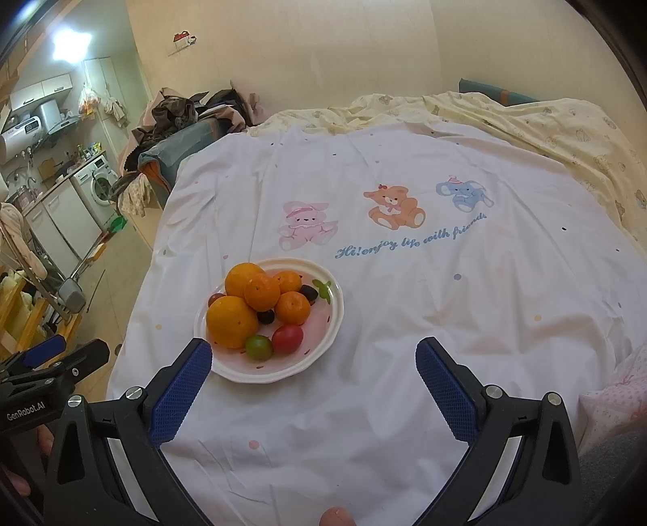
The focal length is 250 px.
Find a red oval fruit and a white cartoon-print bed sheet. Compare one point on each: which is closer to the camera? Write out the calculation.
Red oval fruit: pixel (288, 336), depth ≈ 27.0 cm
White cartoon-print bed sheet: pixel (459, 236), depth ≈ 34.5 cm
Compare the depths: 27.0 < 34.5
Answer: red oval fruit
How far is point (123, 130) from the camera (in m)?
2.058
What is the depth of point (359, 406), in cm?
20.4
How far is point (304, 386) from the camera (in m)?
0.245
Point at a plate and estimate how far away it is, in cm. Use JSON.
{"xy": [322, 324], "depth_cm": 29.3}
